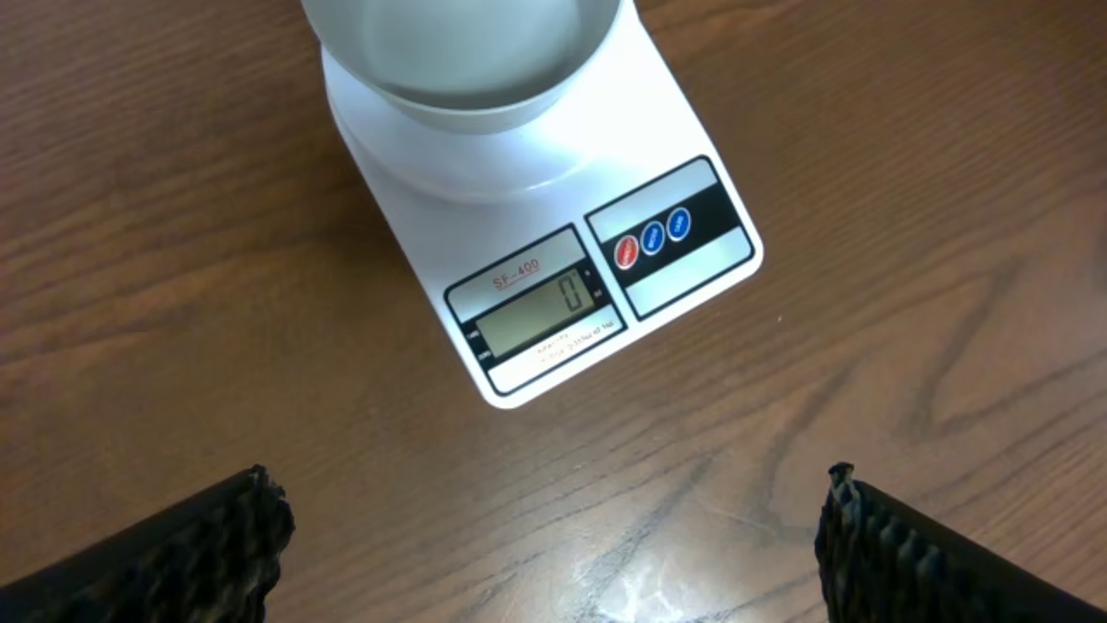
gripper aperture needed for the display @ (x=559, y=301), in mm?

Probably around 19 millimetres.

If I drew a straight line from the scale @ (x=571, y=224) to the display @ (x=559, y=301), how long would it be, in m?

That's roughly 0.036 metres.

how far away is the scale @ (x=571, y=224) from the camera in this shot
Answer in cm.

It's about 25.9 centimetres away.

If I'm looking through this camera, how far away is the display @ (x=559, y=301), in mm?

It's 257 millimetres away.

